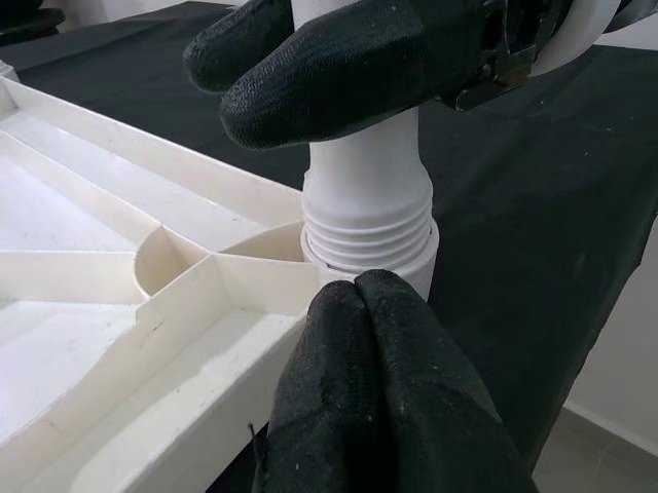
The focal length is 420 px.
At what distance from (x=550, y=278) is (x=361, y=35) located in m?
0.18

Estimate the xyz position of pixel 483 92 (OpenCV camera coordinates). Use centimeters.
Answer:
(4.2, -4.3, 11.7)

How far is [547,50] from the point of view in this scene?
0.13 metres

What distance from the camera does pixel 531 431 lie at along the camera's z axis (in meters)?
0.17

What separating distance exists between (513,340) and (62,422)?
18.9 cm

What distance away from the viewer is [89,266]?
0.682 ft

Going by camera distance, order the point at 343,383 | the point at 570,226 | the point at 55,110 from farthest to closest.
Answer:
the point at 55,110 > the point at 570,226 > the point at 343,383

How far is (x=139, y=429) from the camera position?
0.16 m

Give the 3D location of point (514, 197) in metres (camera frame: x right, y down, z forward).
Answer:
(0.118, -0.031, 0.273)

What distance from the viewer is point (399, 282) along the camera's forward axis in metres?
0.09

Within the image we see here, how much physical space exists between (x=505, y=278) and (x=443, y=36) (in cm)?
15.9

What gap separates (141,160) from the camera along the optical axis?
31.5 centimetres

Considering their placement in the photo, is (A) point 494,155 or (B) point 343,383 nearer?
(B) point 343,383

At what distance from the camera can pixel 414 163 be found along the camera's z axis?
0.15 meters

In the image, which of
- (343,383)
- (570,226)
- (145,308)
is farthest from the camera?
(570,226)

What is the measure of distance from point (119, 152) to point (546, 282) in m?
0.32

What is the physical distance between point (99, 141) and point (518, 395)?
1.171 feet

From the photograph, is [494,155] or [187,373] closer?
[187,373]

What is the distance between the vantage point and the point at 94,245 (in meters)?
0.26

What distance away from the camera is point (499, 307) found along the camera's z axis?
0.21 metres

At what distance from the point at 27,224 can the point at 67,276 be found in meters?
0.10

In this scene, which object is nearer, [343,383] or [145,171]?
[343,383]

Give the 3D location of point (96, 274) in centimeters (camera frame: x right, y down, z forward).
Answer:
(-11.9, 1.5, 21.0)
